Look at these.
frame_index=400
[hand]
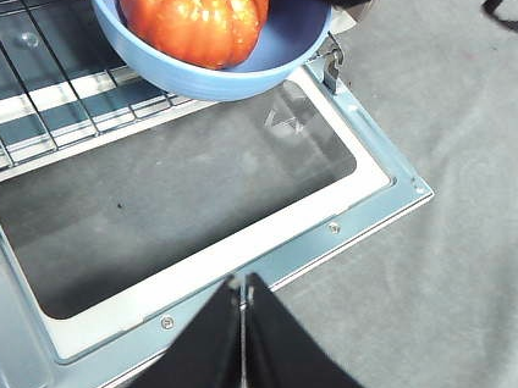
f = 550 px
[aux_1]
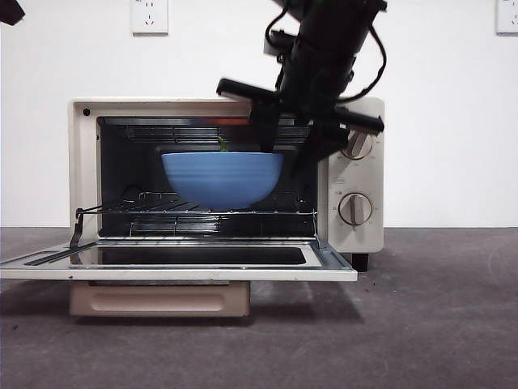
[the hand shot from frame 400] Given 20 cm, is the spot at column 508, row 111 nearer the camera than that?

no

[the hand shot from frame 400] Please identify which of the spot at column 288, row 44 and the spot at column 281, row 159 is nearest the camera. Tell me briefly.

The spot at column 288, row 44 is closer.

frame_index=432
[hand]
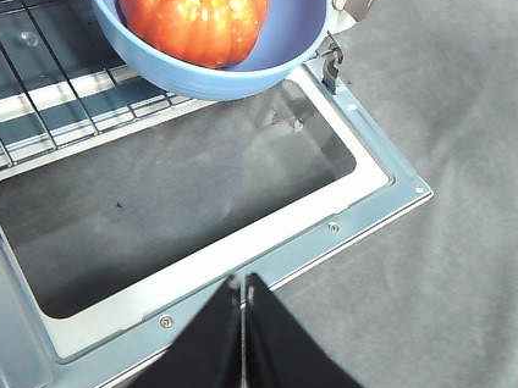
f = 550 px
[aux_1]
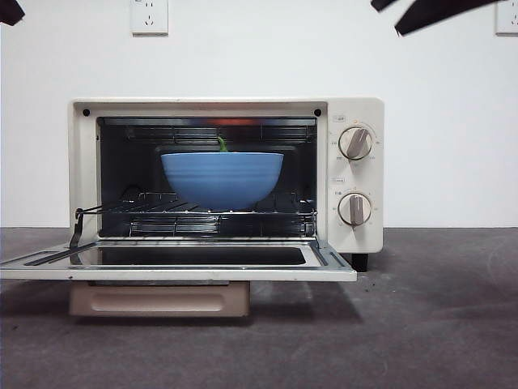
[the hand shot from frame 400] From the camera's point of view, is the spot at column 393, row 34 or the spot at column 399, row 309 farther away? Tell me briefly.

Probably the spot at column 393, row 34.

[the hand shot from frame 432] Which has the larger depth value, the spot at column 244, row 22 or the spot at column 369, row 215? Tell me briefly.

I'd go with the spot at column 369, row 215.

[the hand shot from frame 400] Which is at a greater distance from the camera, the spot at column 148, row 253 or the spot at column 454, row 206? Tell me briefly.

The spot at column 454, row 206, by depth.

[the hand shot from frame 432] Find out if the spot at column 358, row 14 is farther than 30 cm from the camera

yes

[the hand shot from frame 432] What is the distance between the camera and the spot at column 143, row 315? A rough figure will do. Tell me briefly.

The camera is 30 cm from the spot at column 143, row 315.

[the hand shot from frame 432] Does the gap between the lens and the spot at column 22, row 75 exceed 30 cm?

yes

